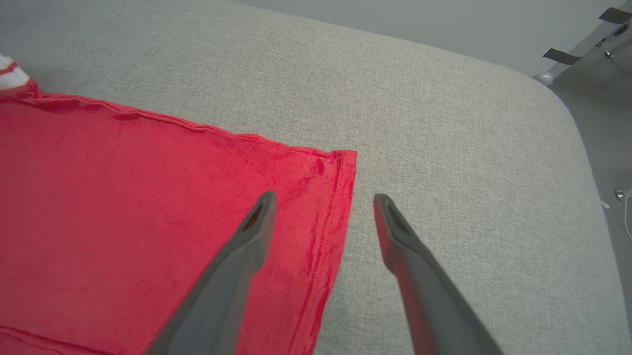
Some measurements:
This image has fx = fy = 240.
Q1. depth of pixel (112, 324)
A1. 6.1 inches.

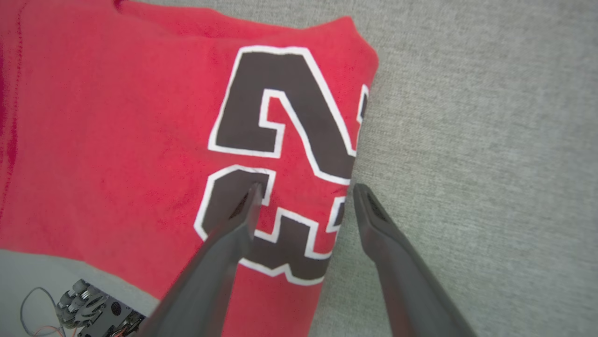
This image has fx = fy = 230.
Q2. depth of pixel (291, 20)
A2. 4.7 inches.

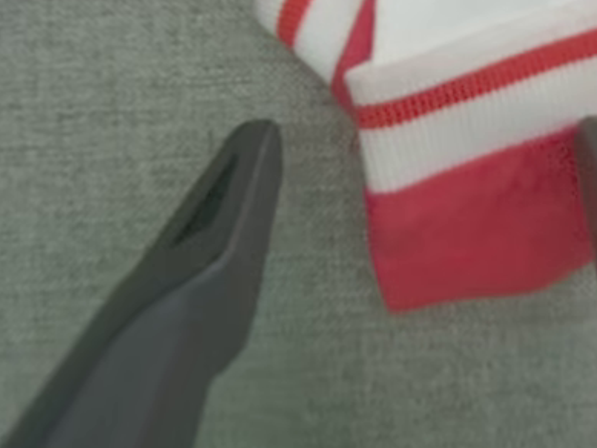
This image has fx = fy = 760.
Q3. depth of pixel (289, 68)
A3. 4.5 inches.

